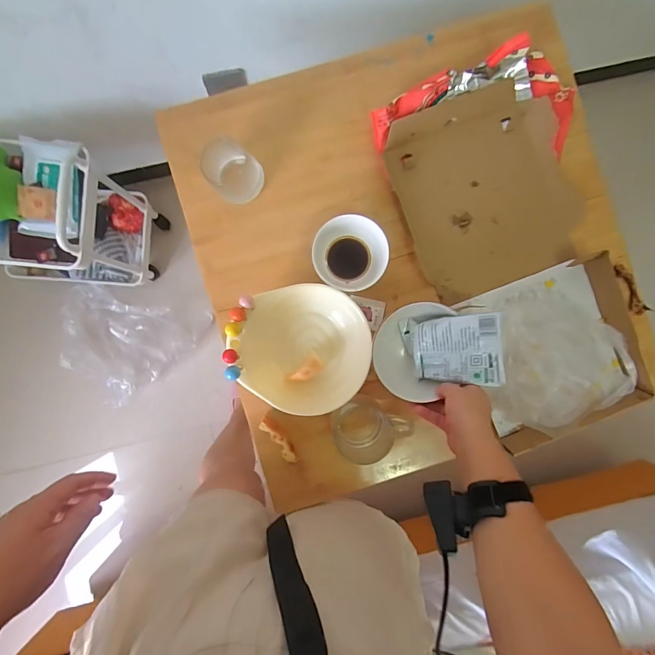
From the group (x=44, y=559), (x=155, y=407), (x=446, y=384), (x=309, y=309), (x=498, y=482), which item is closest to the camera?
(x=44, y=559)

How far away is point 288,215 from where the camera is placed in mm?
629

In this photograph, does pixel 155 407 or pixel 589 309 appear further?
pixel 155 407

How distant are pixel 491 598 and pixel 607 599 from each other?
0.557 m

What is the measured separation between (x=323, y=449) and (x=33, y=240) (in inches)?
29.96

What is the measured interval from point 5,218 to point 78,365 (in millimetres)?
500

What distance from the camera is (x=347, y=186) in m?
0.630

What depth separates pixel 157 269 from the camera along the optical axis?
3.847 feet

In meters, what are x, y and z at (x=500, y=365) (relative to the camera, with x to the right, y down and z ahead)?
(0.223, 0.048, 0.496)

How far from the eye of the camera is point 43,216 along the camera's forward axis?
0.778 meters

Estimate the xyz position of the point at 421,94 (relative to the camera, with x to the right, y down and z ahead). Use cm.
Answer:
(14.2, -35.1, 58.2)

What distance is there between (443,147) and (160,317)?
886mm

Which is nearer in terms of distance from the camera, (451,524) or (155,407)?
(451,524)

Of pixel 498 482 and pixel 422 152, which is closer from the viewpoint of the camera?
pixel 498 482

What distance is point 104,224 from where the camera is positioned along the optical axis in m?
1.037

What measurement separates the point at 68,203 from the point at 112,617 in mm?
734

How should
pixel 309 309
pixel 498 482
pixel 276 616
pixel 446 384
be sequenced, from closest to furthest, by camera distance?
1. pixel 276 616
2. pixel 498 482
3. pixel 446 384
4. pixel 309 309

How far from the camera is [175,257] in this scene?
3.860ft

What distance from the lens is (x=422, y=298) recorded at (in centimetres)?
61.8

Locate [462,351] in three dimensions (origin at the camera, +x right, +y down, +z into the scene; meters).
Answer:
(0.182, 0.033, 0.520)

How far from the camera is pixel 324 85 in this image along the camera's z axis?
0.642 m

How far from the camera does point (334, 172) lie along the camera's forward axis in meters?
0.630

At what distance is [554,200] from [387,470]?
51.5cm
